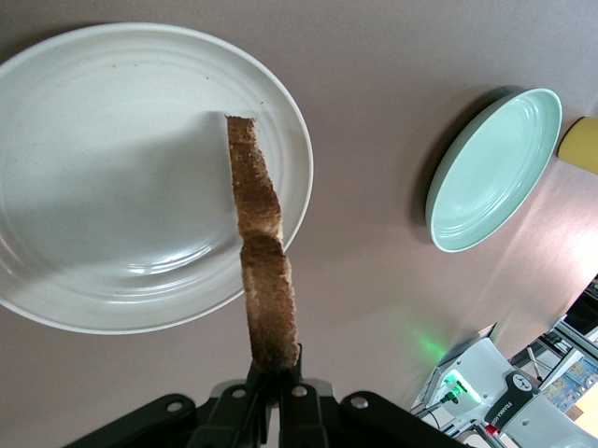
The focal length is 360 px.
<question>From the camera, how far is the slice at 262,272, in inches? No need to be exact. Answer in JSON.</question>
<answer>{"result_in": 5}</answer>
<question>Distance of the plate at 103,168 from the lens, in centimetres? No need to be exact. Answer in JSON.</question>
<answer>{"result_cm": 19}</answer>
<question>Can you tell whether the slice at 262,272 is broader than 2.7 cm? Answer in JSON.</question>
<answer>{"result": false}</answer>
